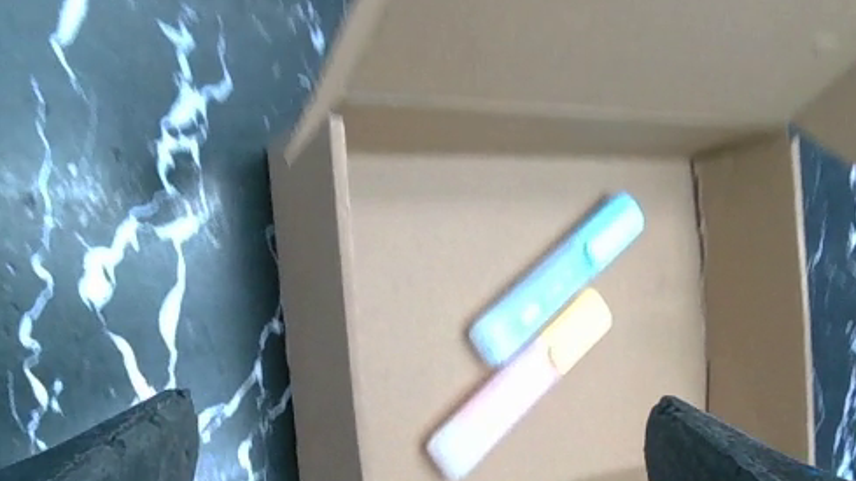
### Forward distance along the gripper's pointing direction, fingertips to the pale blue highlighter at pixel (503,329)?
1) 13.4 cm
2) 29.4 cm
1) 13.4 cm

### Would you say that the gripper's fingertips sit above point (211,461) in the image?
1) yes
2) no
1) yes

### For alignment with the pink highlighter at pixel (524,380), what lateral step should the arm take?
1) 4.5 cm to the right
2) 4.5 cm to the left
1) 4.5 cm to the right

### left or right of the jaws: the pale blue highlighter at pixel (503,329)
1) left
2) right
2) right

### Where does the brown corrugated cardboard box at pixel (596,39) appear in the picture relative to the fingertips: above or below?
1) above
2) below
1) above

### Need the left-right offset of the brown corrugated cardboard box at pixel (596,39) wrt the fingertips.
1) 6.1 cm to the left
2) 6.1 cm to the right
2) 6.1 cm to the right

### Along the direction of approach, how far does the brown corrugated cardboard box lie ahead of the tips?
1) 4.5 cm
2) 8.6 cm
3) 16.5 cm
3) 16.5 cm

